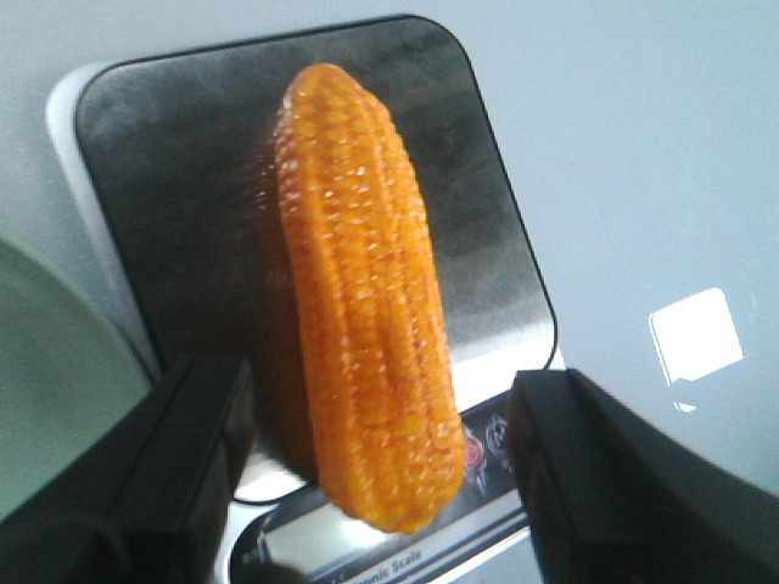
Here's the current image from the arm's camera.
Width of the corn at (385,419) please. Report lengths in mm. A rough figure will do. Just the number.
40
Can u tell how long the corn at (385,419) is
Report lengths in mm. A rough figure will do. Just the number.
131
